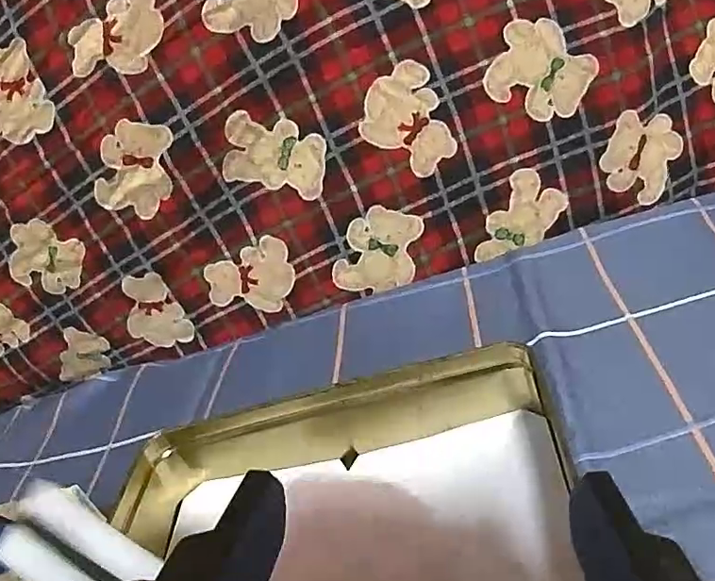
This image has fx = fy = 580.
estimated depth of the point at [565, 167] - 0.38 m
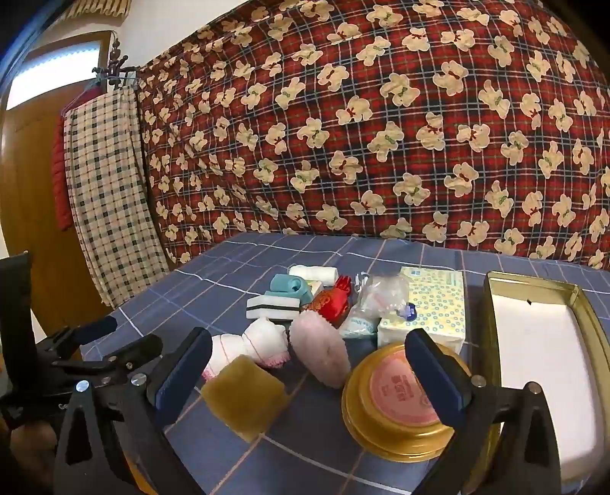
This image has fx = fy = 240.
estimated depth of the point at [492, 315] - 0.20 m
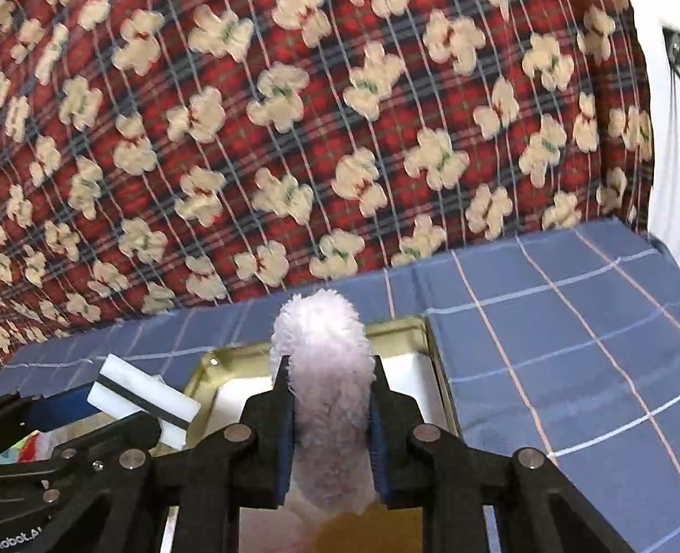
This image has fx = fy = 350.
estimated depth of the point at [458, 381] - 0.26 m
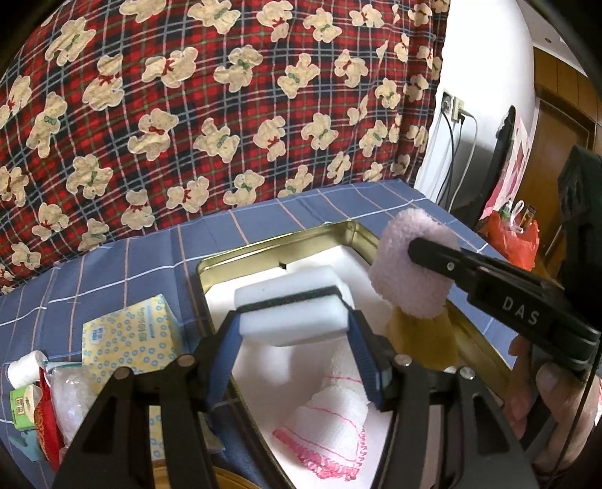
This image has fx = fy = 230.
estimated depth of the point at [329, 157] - 0.42 m
